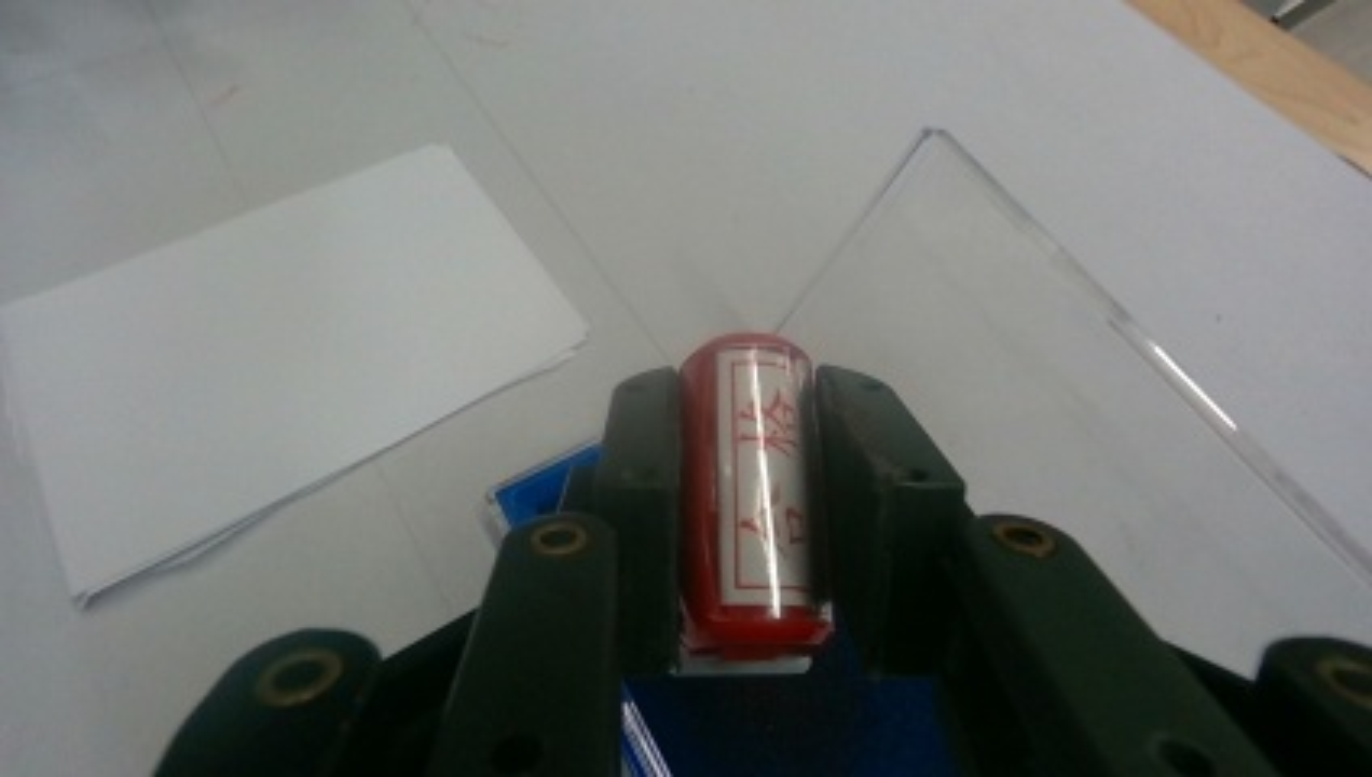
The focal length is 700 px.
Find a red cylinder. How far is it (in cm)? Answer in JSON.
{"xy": [755, 603], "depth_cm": 8.3}
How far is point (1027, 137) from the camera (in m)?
0.29
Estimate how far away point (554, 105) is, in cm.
27.6
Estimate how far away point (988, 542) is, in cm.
7.1
